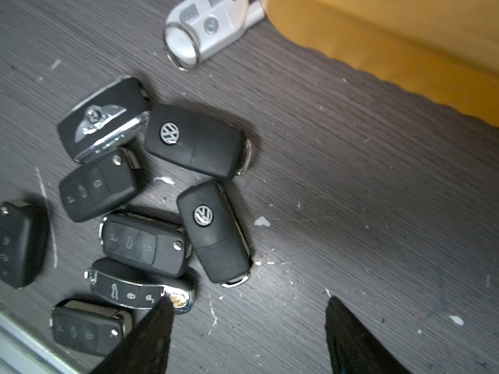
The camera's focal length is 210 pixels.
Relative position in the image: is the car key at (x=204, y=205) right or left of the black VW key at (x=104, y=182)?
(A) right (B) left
(A) right

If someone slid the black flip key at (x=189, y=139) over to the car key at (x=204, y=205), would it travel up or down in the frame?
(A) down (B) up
(A) down

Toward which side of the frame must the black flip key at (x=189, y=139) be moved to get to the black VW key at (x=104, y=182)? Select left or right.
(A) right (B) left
(B) left

